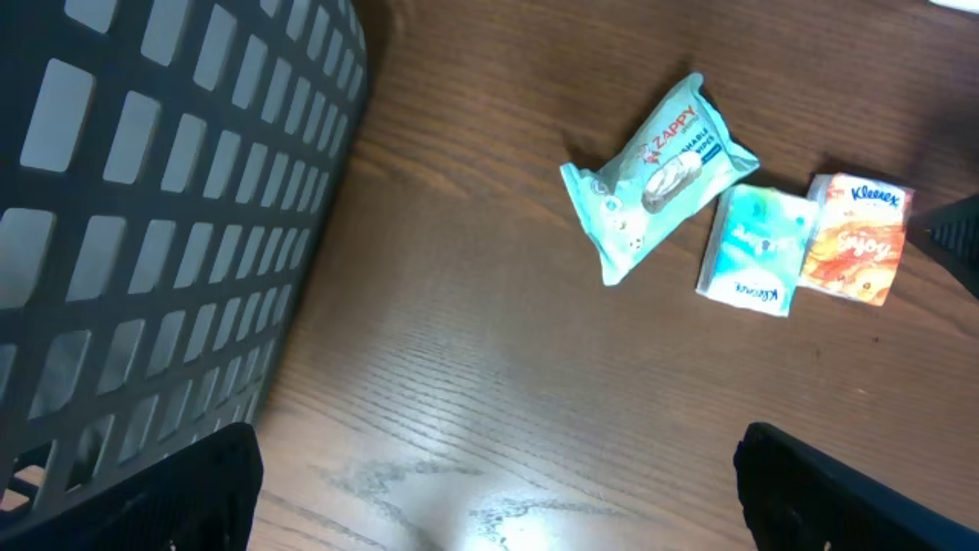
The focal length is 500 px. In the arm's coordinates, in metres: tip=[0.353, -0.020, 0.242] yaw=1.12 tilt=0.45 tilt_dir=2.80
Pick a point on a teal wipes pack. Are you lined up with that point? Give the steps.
Teal wipes pack: at (681, 161)
Where the gripper would land: (510, 323)
Gap right in the image ≈ 0.102 m
Gap up in the image ≈ 0.102 m
Image right, in the arm's axes = (cos(yaw), sin(yaw)) = (cos(1.12), sin(1.12)) = (0.436, 0.900)
Image up, in the arm's axes = (-sin(yaw), cos(yaw)) = (-0.900, 0.436)
Move = gap right × image right + gap up × image up = 0.102 × (0.436, 0.900) + 0.102 × (-0.900, 0.436) = (-0.047, 0.136) m
Target = tip + move = (0.353, -0.020) + (-0.047, 0.136) = (0.306, 0.116) m
Length of the move = √((-0.047)² + 0.136²) = 0.144 m
Lined up (within 0.02 m)? 0.144 ≥ 0.02, so no
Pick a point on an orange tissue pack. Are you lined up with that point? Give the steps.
Orange tissue pack: at (858, 242)
Where the gripper would land: (510, 323)
Gap right in the image ≈ 0.210 m
Gap up in the image ≈ 0.056 m
Image right, in the arm's axes = (cos(yaw), sin(yaw)) = (cos(1.12), sin(1.12)) = (0.436, 0.900)
Image up, in the arm's axes = (-sin(yaw), cos(yaw)) = (-0.900, 0.436)
Move = gap right × image right + gap up × image up = 0.210 × (0.436, 0.900) + 0.056 × (-0.900, 0.436) = (0.041, 0.213) m
Target = tip + move = (0.353, -0.020) + (0.041, 0.213) = (0.394, 0.193) m
Length of the move = √(0.041² + 0.213²) = 0.217 m
Lined up (within 0.02 m)? 0.217 ≥ 0.02, so no
